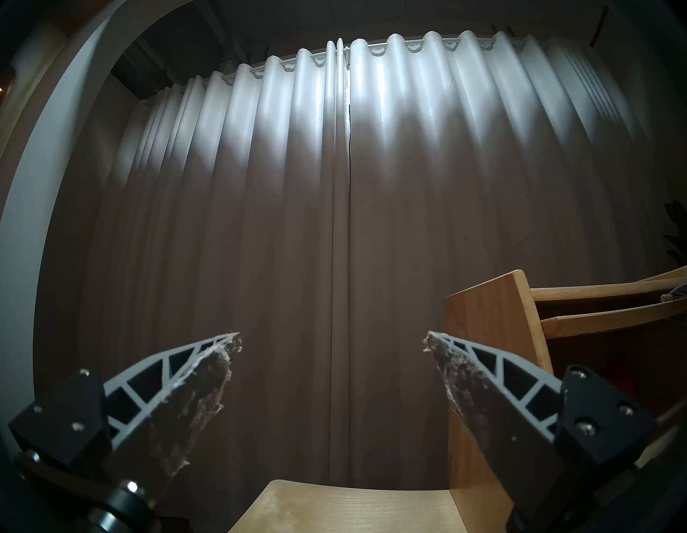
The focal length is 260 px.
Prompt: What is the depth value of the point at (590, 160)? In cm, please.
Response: 112 cm

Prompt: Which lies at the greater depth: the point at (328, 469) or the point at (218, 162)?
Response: the point at (218, 162)

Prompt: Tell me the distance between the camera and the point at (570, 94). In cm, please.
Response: 127 cm

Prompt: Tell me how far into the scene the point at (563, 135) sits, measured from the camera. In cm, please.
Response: 120 cm

